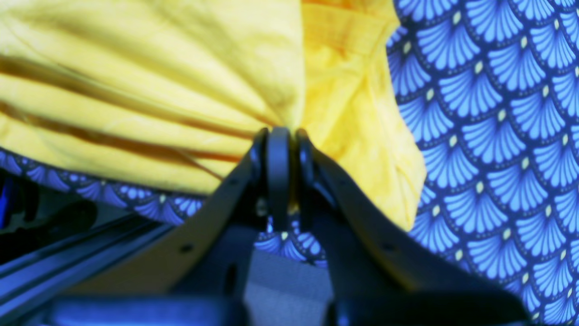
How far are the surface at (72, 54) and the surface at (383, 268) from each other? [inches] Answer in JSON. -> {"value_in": 6}
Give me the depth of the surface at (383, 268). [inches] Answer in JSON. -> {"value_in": 2}
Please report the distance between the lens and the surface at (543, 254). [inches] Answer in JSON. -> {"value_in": 5}
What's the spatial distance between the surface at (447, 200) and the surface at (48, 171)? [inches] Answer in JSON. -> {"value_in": 9}
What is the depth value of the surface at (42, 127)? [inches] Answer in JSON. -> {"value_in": 5}
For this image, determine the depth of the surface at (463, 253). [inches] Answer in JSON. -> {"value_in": 5}
